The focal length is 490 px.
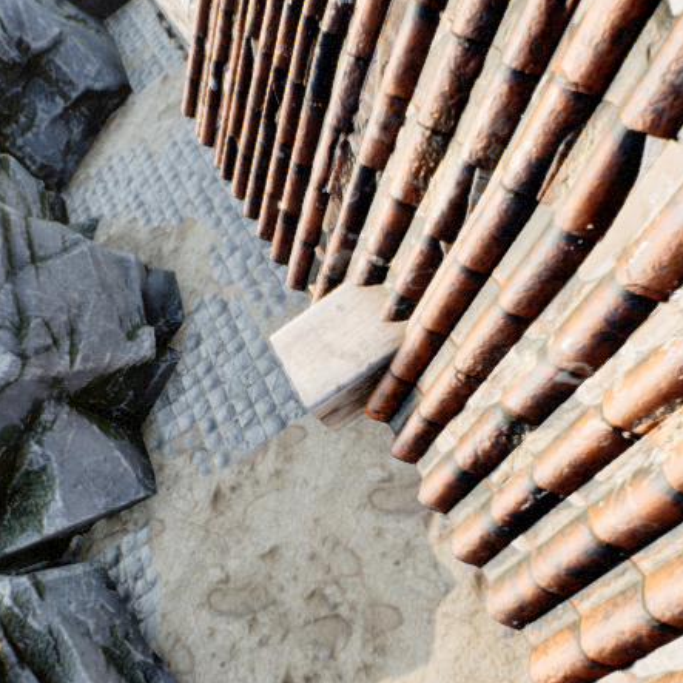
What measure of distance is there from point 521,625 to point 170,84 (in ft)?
34.5

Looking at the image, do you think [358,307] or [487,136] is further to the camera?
[358,307]

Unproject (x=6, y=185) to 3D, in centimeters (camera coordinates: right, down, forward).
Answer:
(-515, -237, 735)

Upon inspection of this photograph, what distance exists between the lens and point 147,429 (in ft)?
19.9

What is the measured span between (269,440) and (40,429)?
2437 mm

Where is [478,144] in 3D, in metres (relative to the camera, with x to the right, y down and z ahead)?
(0.35, -0.50, 1.39)

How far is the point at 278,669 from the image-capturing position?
4.24 metres

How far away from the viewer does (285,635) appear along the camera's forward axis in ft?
14.3

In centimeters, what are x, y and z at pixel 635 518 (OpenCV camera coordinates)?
(61, 38, 108)

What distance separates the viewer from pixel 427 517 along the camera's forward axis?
14.6ft

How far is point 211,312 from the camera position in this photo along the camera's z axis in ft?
21.4

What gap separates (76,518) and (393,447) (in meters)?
4.46

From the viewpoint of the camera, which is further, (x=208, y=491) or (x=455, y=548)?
(x=208, y=491)

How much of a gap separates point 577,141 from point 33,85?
35.3ft

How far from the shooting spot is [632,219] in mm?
1110

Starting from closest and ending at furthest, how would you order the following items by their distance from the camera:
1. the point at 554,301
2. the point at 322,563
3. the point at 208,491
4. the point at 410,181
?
the point at 554,301, the point at 410,181, the point at 322,563, the point at 208,491

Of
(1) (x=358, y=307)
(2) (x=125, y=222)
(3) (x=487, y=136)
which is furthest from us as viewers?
(2) (x=125, y=222)

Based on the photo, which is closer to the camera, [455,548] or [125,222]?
[455,548]

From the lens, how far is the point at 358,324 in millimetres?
1801

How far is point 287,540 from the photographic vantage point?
477 cm

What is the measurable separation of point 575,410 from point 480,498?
1.39 feet

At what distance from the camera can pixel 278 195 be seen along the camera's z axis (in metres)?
2.31

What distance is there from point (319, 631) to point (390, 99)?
170 inches
